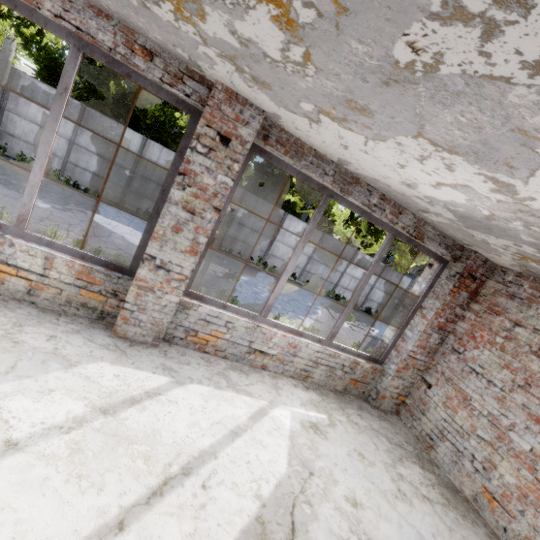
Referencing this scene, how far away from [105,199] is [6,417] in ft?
51.5

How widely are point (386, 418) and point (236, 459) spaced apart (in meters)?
3.48

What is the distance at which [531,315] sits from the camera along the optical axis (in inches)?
175

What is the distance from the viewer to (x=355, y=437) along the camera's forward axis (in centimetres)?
432

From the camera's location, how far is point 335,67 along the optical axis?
6.30ft

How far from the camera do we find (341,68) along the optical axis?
1898 millimetres

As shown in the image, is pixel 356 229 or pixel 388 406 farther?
pixel 356 229

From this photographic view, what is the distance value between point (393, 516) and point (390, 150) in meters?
3.76

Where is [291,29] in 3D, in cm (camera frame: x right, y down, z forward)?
(12, -133, 179)

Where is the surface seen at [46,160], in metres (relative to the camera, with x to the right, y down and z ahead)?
(-2.41, -1.17, 3.43)

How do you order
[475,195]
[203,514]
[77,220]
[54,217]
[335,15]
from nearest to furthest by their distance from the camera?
[335,15] < [203,514] < [475,195] < [54,217] < [77,220]

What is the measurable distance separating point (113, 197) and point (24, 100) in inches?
209

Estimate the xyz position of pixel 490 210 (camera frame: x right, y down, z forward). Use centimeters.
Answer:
(206, -54, 291)

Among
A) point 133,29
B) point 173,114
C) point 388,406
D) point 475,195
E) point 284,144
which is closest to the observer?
point 475,195

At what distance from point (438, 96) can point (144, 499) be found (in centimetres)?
323

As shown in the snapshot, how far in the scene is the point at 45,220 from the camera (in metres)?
9.73

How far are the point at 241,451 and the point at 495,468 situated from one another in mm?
3597

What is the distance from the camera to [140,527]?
2.04 meters

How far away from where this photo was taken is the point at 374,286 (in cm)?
2303

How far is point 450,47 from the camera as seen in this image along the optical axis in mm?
1322

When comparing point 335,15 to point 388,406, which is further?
point 388,406

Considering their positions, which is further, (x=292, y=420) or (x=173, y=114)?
(x=173, y=114)

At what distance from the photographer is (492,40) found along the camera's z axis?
1184 mm
